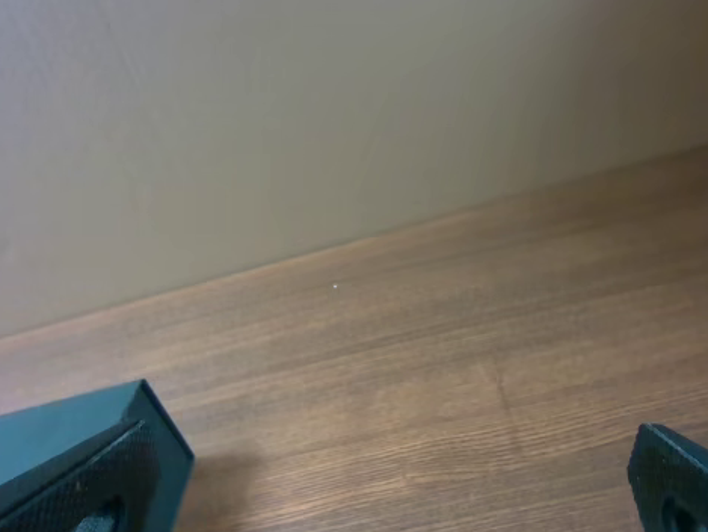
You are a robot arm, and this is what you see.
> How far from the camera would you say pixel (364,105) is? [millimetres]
Roughly 564 millimetres
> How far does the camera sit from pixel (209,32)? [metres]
Roughly 0.527 metres
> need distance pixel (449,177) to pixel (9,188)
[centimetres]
Roughly 52.0 centimetres
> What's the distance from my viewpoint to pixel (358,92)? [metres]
Roughly 0.558 metres
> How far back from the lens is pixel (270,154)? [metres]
Roughly 0.589 metres
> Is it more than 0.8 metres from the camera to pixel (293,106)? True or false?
False
